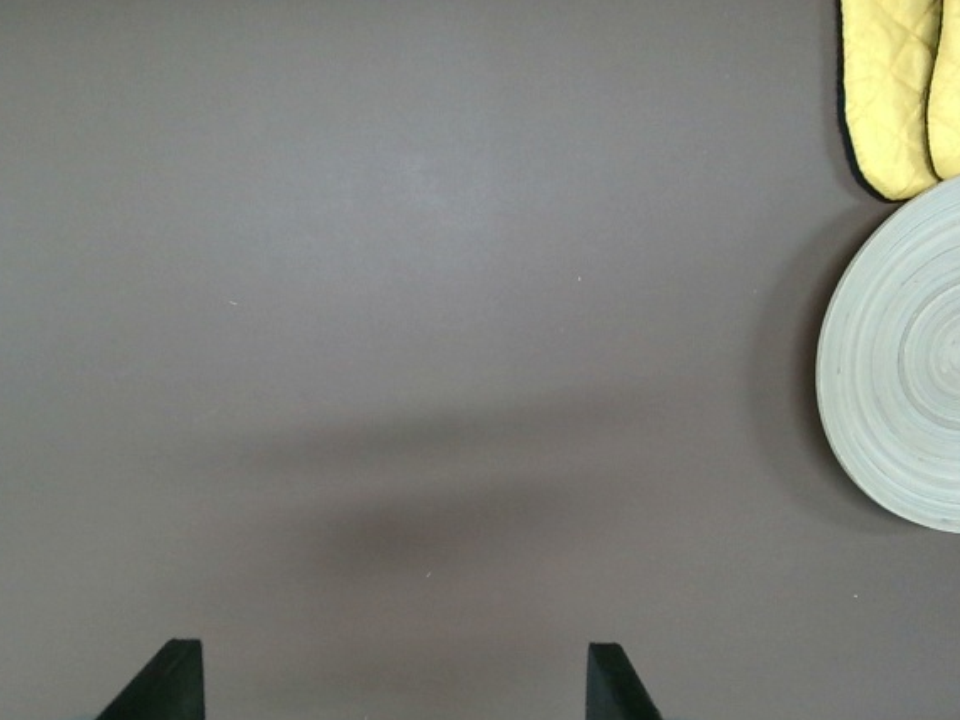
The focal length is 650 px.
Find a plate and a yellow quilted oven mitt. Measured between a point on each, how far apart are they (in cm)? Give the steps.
Plate: at (895, 342), depth ≈ 52.8 cm
Yellow quilted oven mitt: at (888, 32), depth ≈ 48.8 cm
Gap across the image ≈ 23.2 cm
Depth gap = 52.8 - 48.8 = 4.0 cm
Total distance = sqrt(gap across the image^2 + depth gap^2) = sqrt(23.2^2 + 4.0^2) = 23.5 cm
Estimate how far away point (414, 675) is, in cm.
58.6
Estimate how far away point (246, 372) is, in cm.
53.4
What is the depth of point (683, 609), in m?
0.582
